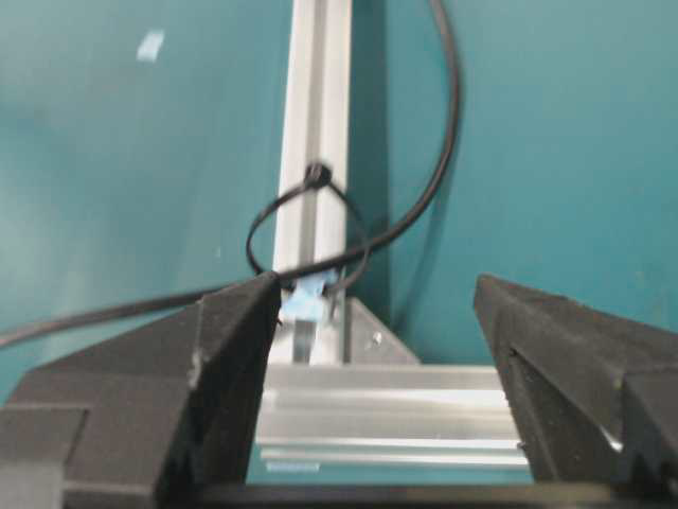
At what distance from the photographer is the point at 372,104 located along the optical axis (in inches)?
14.15

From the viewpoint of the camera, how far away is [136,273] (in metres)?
0.306

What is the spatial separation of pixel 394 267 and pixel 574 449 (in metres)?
0.197

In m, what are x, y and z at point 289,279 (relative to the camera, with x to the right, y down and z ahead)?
(-0.017, 0.006, 0.260)

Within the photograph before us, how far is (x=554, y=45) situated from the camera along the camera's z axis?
385 mm

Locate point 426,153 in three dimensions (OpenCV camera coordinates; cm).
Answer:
(4.6, -5.5, 34.3)

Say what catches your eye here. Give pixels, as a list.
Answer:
- wire [424,203]

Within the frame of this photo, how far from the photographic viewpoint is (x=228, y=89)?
36.4 cm

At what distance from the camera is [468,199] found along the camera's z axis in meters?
0.330

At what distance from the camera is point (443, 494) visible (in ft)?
0.237

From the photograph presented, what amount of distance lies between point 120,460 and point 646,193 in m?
0.317

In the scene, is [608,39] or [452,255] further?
[608,39]

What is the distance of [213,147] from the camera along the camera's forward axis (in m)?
0.343

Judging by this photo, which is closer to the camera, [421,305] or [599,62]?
[421,305]

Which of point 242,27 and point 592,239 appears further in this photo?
point 242,27

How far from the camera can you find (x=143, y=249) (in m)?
0.313

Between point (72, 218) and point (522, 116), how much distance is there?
0.229 meters

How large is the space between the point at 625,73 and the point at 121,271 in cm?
28.2
